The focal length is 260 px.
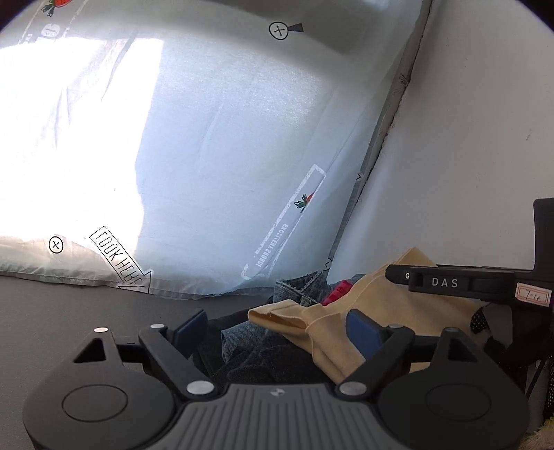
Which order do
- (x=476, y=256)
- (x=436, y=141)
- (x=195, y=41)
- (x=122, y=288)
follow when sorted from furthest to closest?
(x=122, y=288) → (x=436, y=141) → (x=476, y=256) → (x=195, y=41)

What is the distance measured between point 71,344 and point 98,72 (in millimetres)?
351

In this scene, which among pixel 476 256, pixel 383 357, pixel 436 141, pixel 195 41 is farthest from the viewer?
pixel 436 141

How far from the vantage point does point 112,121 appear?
0.752ft

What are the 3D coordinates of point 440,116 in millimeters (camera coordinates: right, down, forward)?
(237, -196, 280)

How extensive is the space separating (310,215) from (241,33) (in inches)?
10.70

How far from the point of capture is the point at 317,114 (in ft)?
0.990

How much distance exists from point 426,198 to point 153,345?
0.366 m

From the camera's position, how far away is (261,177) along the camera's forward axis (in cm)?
33.3

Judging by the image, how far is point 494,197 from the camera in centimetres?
22.4

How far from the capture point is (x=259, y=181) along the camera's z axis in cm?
33.4

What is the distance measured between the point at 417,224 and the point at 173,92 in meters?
0.363

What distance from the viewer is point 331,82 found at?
0.918 ft

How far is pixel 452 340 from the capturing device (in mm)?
78

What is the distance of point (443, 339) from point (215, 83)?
311mm

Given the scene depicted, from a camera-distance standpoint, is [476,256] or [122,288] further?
[122,288]

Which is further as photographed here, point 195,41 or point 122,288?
point 122,288

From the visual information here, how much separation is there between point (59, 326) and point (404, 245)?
534 millimetres

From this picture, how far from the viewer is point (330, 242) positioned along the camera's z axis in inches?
16.97

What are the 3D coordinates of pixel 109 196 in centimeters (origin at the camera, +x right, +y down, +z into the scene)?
(-22.3, -7.5, 28.9)

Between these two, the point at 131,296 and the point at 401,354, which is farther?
the point at 131,296

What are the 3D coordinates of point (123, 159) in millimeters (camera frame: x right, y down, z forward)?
(-190, -116, 266)

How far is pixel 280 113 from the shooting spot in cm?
28.9
